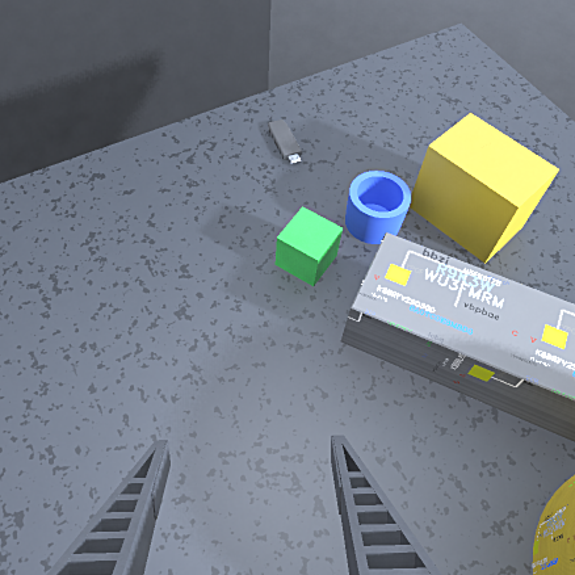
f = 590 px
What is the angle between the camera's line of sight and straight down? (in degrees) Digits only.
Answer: 32
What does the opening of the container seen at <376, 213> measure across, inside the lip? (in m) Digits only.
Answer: 0.030
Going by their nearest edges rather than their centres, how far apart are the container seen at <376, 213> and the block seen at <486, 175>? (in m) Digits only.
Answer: 0.010
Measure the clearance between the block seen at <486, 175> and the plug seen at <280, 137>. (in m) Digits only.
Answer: 0.083
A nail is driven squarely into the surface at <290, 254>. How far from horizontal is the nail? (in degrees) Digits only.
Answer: 1
